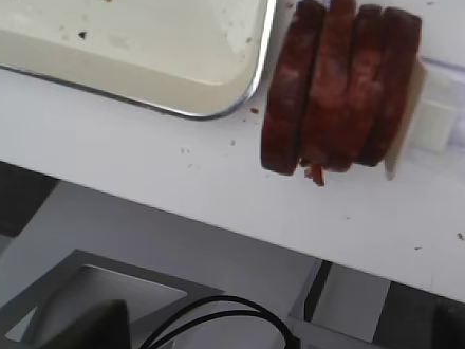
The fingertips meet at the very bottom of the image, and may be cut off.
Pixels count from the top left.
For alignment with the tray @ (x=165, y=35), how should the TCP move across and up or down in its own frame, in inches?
Aligning the claw with the tray @ (x=165, y=35) in the gripper's own frame takes 2.0 inches to the left and 2.2 inches up.
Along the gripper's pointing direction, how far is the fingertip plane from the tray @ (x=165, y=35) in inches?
Looks like 5.7 inches.
